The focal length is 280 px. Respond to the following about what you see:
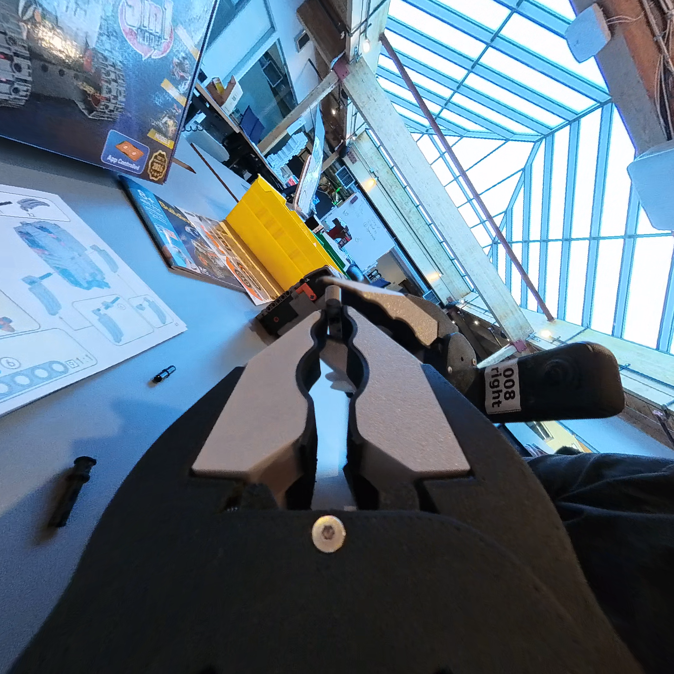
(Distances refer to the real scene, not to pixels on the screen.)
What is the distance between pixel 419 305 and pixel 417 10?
745.1 cm

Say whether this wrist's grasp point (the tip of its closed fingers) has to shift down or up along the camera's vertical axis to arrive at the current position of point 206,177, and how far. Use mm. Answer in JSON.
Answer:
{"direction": "up", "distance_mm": 333}

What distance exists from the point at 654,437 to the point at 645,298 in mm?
2211

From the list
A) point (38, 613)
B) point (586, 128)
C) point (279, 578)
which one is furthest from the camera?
point (586, 128)

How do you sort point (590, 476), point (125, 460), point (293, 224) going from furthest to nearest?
1. point (293, 224)
2. point (590, 476)
3. point (125, 460)

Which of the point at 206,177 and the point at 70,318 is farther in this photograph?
the point at 206,177

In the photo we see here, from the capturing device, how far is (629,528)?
0.824 ft

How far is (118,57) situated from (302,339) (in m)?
0.263

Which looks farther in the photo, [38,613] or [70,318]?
[70,318]

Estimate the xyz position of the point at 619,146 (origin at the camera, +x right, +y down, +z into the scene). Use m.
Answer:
(4.064, -2.746, 4.069)

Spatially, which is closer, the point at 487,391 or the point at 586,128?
the point at 487,391

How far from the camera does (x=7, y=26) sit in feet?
0.471

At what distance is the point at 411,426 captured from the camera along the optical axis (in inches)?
2.92

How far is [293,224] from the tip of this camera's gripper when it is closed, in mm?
420

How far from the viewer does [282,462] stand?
0.068 meters

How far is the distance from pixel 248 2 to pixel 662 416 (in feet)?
29.248

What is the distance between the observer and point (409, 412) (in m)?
0.078

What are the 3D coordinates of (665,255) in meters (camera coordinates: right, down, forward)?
(4.707, -1.171, 4.057)

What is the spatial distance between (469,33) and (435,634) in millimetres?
7191

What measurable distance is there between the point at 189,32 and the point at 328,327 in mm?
316

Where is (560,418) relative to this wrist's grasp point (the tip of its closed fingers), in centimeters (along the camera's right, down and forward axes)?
(14.0, 6.5, 2.3)

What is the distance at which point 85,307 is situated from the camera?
0.164 m

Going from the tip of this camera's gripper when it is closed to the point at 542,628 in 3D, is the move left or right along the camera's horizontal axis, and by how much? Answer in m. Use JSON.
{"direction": "right", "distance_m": 0.030}

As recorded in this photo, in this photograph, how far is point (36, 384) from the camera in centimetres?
11.6

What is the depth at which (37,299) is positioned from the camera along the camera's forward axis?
0.143 meters

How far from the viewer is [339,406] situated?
0.417 metres

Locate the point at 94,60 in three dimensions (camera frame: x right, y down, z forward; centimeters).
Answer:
(-16.2, -18.5, 18.9)
